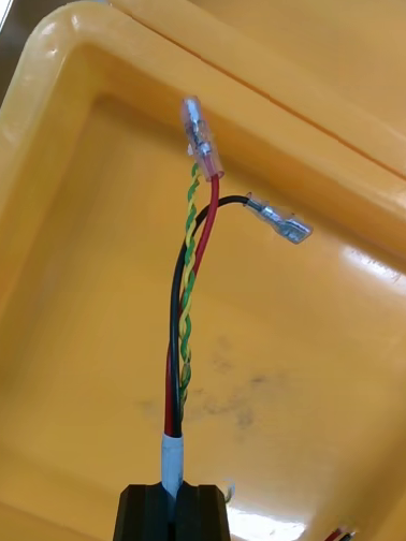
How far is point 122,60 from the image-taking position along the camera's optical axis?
0.171 m

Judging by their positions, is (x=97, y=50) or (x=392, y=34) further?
(x=392, y=34)

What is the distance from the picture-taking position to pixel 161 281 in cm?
25.2

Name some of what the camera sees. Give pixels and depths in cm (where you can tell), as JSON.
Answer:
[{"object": "cable", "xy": [187, 271]}, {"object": "yellow bin", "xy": [44, 302], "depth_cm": 24.6}]

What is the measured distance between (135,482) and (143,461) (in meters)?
0.020

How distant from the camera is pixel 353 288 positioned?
0.875 feet

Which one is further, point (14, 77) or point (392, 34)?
point (392, 34)

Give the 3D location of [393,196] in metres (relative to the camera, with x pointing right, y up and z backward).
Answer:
(0.083, 0.032, -0.192)

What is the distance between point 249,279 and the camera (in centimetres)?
25.8

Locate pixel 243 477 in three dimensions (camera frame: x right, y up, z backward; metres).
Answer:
(0.027, -0.141, -0.283)

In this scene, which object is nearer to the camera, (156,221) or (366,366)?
(156,221)

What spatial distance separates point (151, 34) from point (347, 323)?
0.196 m

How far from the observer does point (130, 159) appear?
0.780 ft

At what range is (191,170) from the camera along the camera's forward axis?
24.2 cm

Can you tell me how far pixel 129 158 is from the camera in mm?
237

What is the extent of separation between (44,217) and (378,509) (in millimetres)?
300

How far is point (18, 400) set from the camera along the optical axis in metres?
0.255

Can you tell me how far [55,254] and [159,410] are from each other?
0.384 feet
